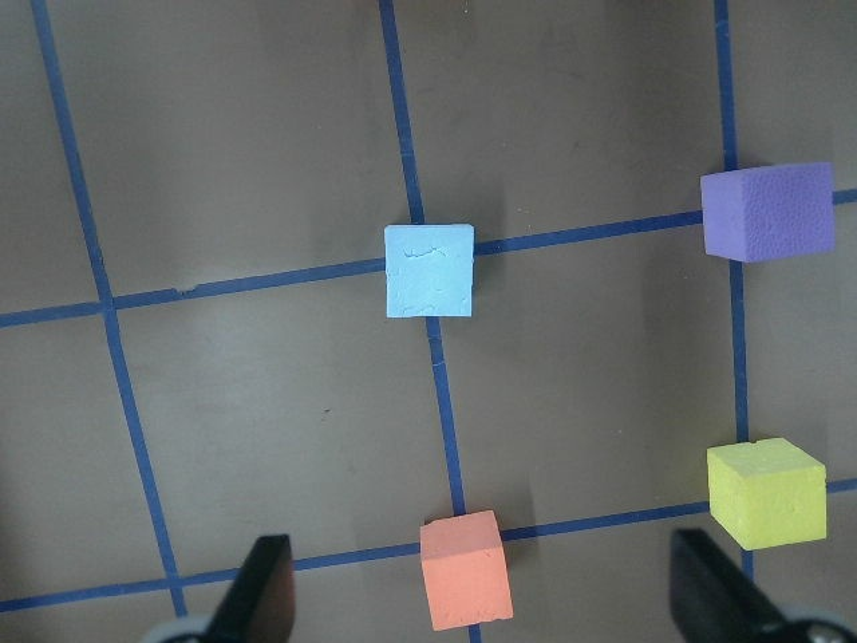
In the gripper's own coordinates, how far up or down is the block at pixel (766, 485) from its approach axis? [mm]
Down: 92 mm.
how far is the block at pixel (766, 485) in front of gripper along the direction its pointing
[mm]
Around 282 mm.
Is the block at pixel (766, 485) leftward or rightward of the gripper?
Right.
